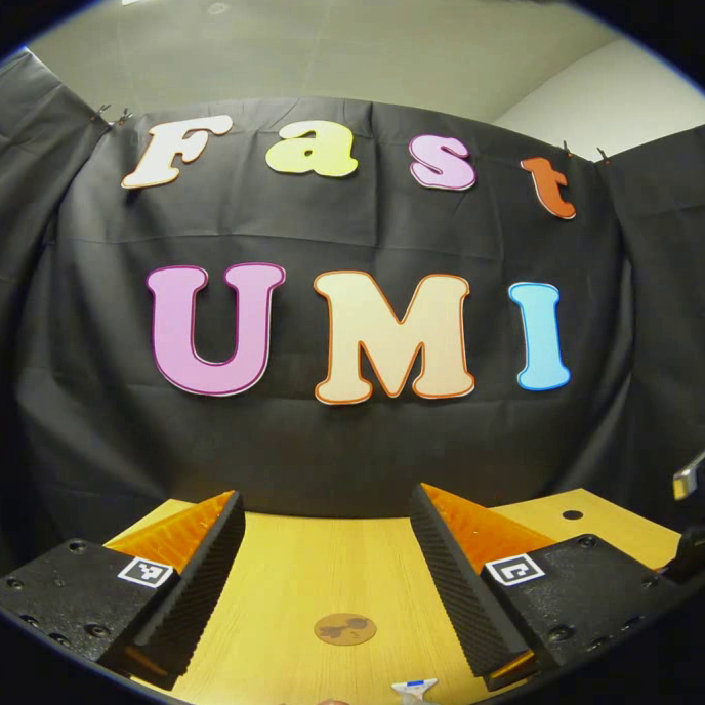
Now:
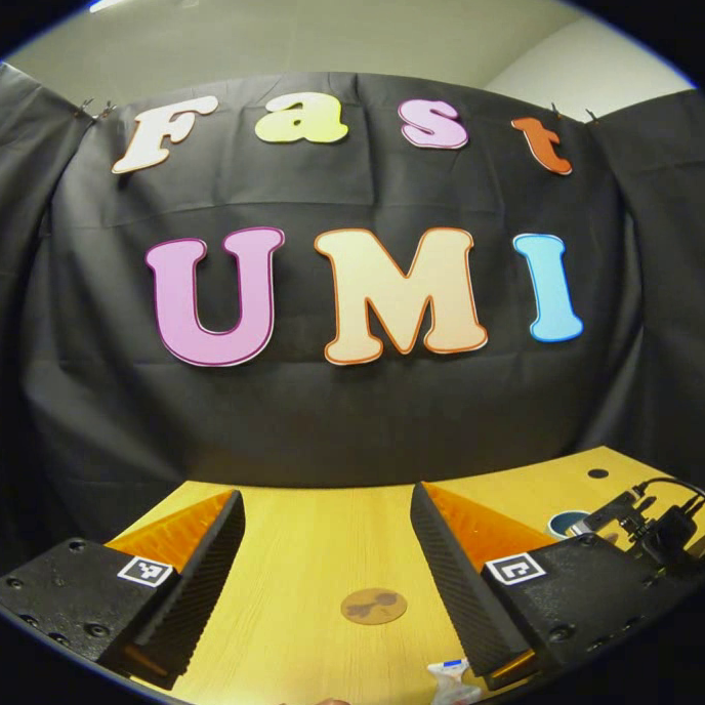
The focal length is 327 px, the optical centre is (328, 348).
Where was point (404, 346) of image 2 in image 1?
[392, 390]
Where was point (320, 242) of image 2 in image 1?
[319, 282]
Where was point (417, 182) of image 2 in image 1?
[420, 225]
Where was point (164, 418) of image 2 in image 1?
[153, 439]
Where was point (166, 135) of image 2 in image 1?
[178, 153]
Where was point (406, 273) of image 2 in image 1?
[400, 318]
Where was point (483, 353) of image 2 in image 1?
[469, 399]
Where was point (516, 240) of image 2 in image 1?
[512, 288]
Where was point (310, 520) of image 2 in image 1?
[289, 547]
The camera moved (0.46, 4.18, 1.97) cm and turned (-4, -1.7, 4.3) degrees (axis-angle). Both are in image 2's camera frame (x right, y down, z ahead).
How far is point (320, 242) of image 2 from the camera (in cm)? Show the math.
Match in image 1: (319, 282)
Lens distortion: too large to triangulate
Depth by eye: about 63.1 cm
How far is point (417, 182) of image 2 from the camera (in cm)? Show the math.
Match in image 1: (420, 225)
Lens distortion: too large to triangulate
Depth by eye: about 64.7 cm
